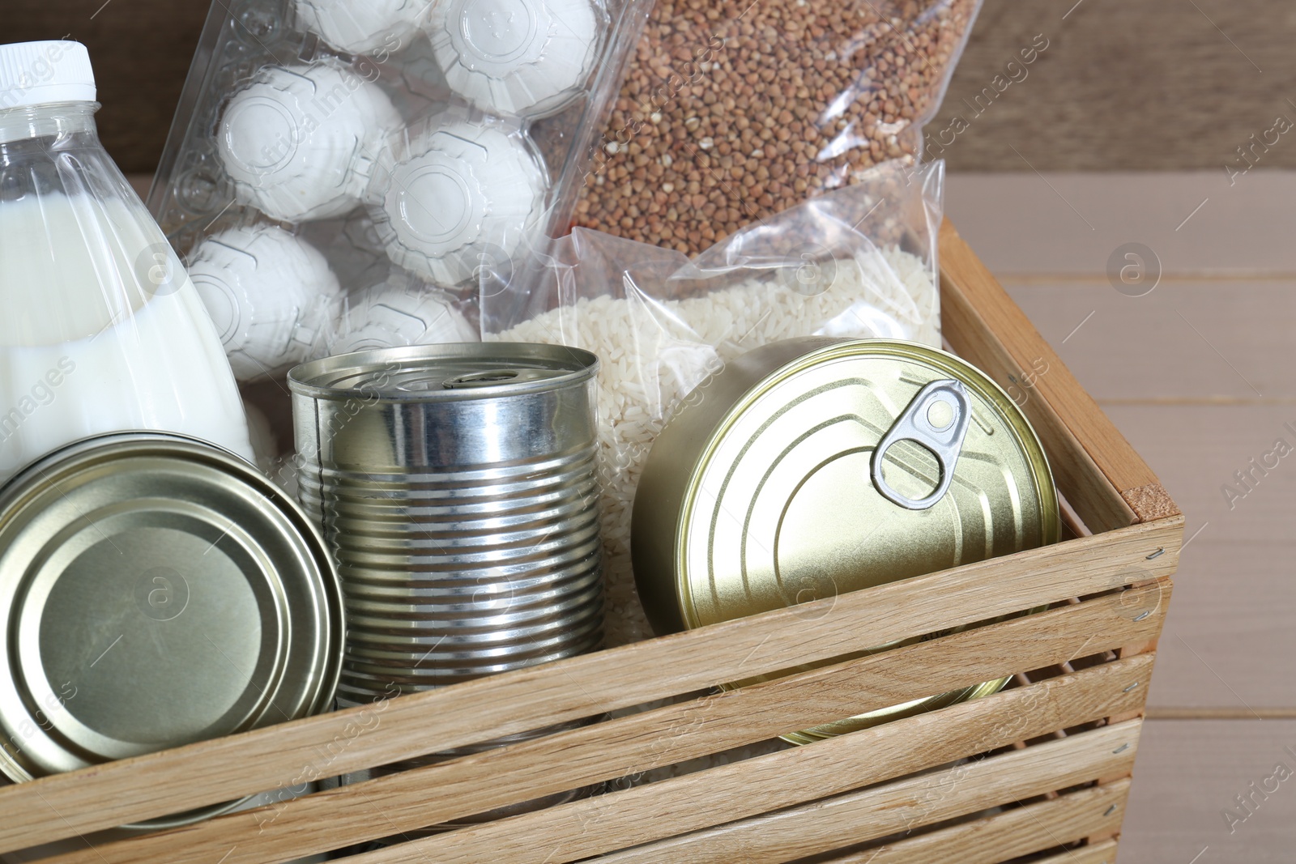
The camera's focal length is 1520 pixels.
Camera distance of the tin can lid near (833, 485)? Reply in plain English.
Measured from the camera, the tin can lid near (833, 485) is 38.7 cm away.
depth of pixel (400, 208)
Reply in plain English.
Pixel (400, 208) is at a depth of 41.8 cm.
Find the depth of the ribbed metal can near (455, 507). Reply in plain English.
The distance from the camera to the ribbed metal can near (455, 507) is 35.3 cm.
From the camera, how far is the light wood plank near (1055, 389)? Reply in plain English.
Along the camera's viewing axis, the light wood plank near (1055, 389) is 41.7 cm out.
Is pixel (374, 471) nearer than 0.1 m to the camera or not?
Nope.
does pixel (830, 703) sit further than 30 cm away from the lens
Yep.
